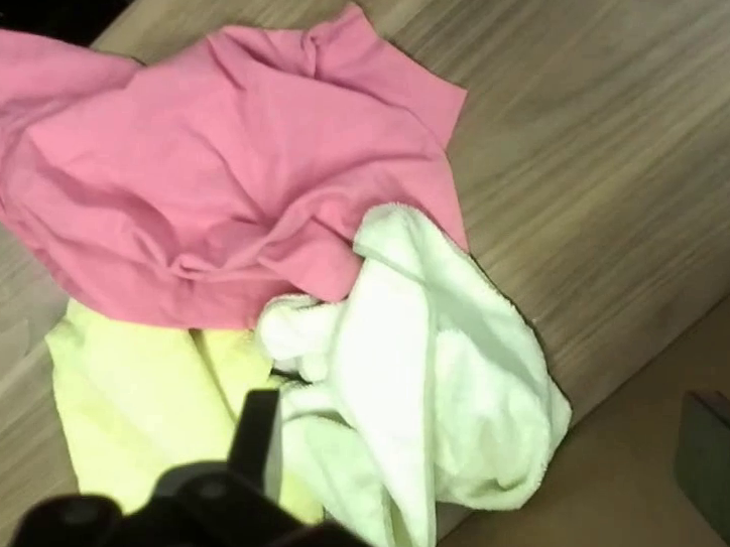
Planning a pinch grasp on the cream garment near (427,412): how wide is it? Give it in m. Round it.
The cream garment near (427,412): about 0.17 m.
Work out how far the bright pink garment near (185,175) is from the camera's viewpoint. Give it in m. Round it.
It's about 0.43 m away.
Need depth of the pale yellow garment near (153,382) from the camera. Give it in m. Round it.
Looks like 0.44 m.
